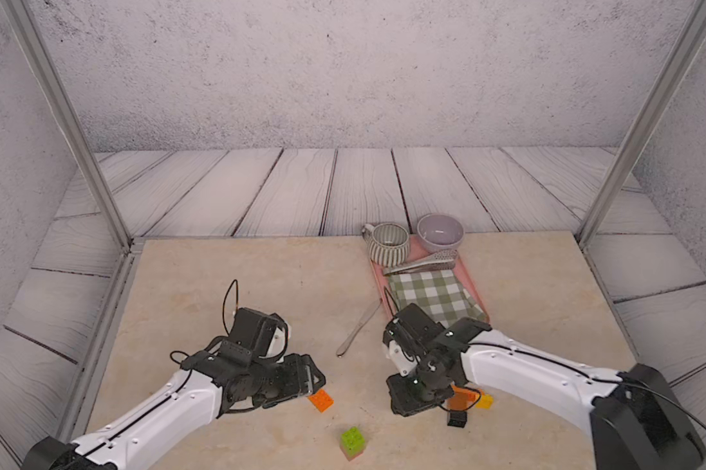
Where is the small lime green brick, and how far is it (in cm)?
(353, 441), 84.5 cm
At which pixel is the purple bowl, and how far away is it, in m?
(437, 233), 1.205 m
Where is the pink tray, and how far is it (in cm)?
(418, 255), 118.6 cm
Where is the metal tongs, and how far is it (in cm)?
(434, 262), 113.0 cm
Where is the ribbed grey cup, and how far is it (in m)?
(389, 244), 1.129 m
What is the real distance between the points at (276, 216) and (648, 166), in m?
0.838
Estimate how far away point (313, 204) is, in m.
1.198
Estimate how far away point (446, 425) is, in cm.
91.7
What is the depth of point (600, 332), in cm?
105.9
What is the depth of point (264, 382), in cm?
72.8
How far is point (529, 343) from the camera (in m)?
1.039
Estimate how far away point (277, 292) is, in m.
1.130
